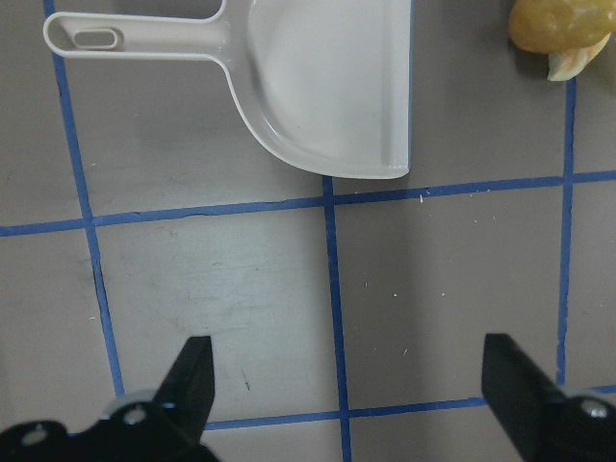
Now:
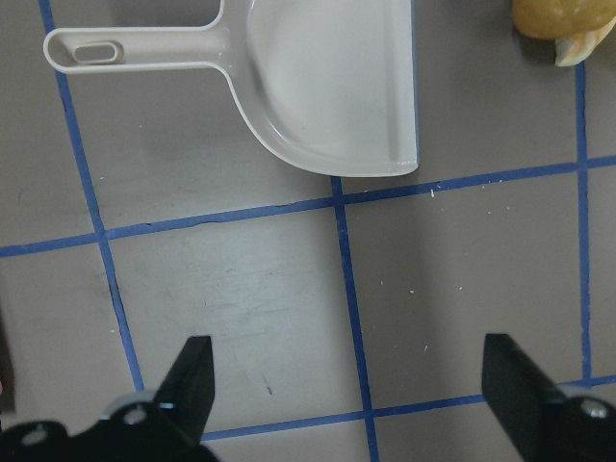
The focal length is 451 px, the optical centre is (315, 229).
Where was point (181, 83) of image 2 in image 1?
[178, 74]
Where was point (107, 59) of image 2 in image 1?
[106, 45]
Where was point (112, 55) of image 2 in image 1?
[111, 42]
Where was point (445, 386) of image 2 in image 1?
[422, 390]
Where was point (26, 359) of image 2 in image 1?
[4, 342]
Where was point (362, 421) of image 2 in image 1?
[337, 421]
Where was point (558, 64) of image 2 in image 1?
[550, 78]
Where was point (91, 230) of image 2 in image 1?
[79, 216]
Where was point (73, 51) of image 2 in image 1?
[73, 35]
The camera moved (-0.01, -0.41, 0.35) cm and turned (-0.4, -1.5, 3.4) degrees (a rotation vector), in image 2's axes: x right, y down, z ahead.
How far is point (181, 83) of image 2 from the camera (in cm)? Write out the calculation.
Match in image 1: (178, 74)
Lens distortion: small
Corrected for the turn = (178, 74) rotated by (0.4, 1.5, -3.4) degrees = (182, 80)
Shift in y = 80 − 83 = -3 px, too small to triangulate
Estimated depth ≈ 41.7 cm
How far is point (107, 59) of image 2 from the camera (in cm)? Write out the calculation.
Match in image 1: (106, 45)
Lens distortion: small
Corrected for the turn = (106, 45) rotated by (0.4, 1.5, -3.4) degrees = (109, 56)
Shift in y = 56 − 59 = -3 px, too small to triangulate
Estimated depth ≈ 33.9 cm
